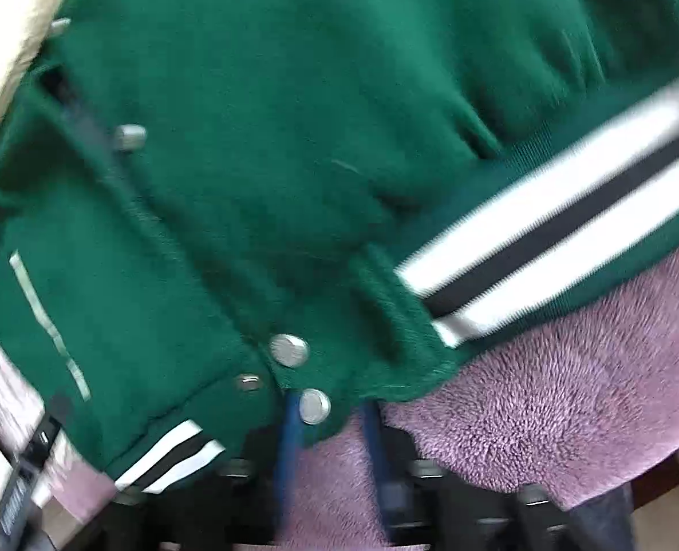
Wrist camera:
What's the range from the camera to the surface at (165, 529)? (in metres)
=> Roughly 0.053 m
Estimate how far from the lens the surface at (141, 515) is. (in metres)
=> Roughly 0.052 m
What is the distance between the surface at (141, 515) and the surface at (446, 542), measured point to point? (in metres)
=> Roughly 0.061 m
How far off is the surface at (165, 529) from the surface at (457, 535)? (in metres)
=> Roughly 0.059 m
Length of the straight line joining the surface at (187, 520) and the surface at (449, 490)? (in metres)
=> Roughly 0.055 m
